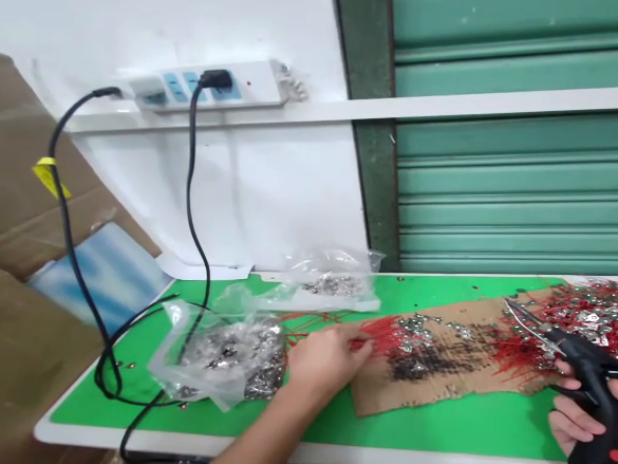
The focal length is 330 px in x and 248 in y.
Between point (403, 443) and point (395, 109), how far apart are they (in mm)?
515

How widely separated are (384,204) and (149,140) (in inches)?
13.87

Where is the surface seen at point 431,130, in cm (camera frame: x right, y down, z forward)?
(16.1, -17.0, 45.7)

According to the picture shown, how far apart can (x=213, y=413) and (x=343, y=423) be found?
7.03 inches

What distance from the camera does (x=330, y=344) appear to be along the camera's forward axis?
1.180 feet

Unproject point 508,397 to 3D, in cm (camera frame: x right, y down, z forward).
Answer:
(23.3, 25.7, 31.2)

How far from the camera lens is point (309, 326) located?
1.674 ft

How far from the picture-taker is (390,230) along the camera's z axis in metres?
0.57

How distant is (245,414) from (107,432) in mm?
194

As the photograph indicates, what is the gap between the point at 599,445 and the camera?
0.20 meters

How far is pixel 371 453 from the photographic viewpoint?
0.942 ft

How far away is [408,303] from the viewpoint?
1.668 feet

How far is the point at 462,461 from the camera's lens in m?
0.26

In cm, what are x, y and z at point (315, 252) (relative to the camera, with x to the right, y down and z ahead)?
(1.1, 5.0, 60.0)

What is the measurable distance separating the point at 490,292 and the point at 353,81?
0.43m

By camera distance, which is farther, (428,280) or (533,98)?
(428,280)

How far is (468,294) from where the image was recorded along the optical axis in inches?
19.70

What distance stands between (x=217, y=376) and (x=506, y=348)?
14.84 inches

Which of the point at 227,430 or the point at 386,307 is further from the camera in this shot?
the point at 386,307

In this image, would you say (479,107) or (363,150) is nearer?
(479,107)

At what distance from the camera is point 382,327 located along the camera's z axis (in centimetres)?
45.9
